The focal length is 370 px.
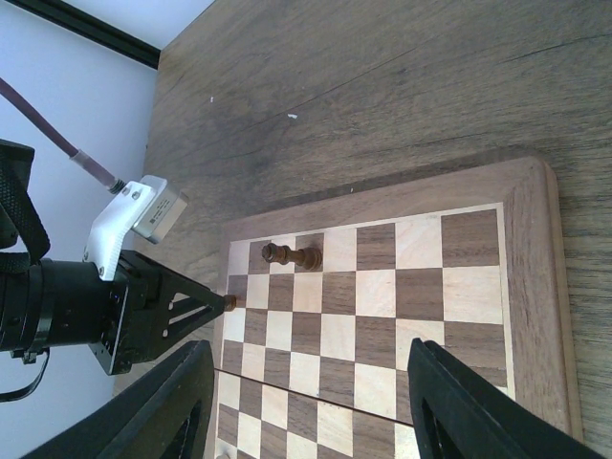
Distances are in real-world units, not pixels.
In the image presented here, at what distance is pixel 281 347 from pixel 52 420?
522 mm

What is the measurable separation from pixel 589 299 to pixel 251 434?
256mm

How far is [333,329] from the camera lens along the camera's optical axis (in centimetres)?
26.0

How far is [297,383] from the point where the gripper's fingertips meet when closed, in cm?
19.7

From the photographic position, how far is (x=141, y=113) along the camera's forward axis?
2.360 feet

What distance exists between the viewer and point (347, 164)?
30.8 centimetres

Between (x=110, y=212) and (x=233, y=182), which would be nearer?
(x=110, y=212)

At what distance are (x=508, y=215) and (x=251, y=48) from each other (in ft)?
1.228

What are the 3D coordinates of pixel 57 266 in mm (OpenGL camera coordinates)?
(-159, -24, -238)

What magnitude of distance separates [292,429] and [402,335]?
0.389 feet

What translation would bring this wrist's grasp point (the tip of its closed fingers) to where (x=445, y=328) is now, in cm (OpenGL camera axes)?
(7.6, -2.0, -10.9)

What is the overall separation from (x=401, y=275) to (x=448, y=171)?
3.03 inches

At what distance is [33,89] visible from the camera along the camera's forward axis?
23.59 inches

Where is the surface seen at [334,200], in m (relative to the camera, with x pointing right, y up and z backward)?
(0.022, 0.022, -0.280)

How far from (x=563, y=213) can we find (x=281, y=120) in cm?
26.8

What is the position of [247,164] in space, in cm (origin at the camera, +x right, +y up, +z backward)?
(-6.3, 7.2, -41.5)

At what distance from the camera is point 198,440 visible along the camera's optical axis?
0.084 m

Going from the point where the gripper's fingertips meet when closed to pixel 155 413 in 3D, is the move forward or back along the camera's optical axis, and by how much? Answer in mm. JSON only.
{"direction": "back", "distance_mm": 33}

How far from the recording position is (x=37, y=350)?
0.755 ft

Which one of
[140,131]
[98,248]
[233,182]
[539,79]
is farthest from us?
[140,131]

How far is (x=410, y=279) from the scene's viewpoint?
8.81 inches

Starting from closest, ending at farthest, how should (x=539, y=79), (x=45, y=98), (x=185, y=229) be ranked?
(x=539, y=79), (x=185, y=229), (x=45, y=98)

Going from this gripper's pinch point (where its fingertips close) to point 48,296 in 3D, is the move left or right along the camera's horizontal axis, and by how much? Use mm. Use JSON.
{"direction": "left", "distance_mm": 156}

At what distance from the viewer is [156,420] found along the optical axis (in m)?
0.063

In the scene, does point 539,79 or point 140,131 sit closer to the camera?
point 539,79

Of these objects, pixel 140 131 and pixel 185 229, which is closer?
pixel 185 229

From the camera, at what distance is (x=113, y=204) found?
0.883 ft
